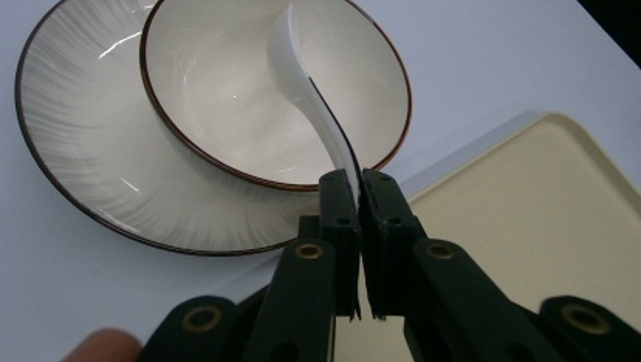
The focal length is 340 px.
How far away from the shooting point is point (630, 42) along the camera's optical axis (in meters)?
0.435

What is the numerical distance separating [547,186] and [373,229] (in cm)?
24.7

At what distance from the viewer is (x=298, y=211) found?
6.98 inches

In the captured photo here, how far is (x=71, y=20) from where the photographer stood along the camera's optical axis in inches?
6.41

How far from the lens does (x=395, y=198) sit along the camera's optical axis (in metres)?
0.090

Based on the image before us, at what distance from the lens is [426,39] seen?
29.1 centimetres

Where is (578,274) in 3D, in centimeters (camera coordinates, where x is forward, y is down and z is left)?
(24.1, 6.7, -18.6)

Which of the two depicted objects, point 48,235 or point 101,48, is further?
point 101,48

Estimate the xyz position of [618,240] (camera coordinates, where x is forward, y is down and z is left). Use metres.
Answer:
(0.269, 0.048, -0.239)

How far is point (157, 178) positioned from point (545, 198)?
0.274 m

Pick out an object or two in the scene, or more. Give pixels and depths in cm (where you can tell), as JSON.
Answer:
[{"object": "ribbed bowl", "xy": [215, 95]}, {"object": "white soup spoon", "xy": [313, 101]}, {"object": "matching plate", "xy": [75, 157], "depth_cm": 14.8}]

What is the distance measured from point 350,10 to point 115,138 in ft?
0.450

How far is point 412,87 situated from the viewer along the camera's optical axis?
26.2 centimetres

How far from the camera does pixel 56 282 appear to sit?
14.4 cm

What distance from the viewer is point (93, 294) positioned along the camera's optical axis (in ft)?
0.479

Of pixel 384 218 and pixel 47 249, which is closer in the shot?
pixel 384 218

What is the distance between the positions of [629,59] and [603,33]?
1.73 inches

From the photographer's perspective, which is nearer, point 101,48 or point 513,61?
point 101,48
